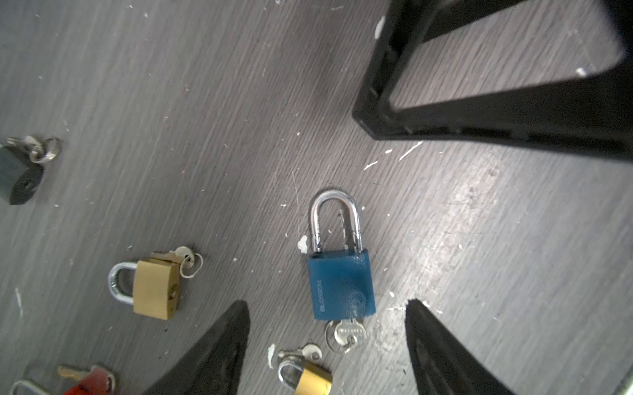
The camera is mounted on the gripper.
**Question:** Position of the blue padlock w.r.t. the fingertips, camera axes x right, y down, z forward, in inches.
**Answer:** (0.4, 0.1, 1.4)

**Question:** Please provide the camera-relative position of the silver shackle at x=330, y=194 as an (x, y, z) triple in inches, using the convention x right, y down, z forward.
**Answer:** (0.2, 0.1, 5.5)

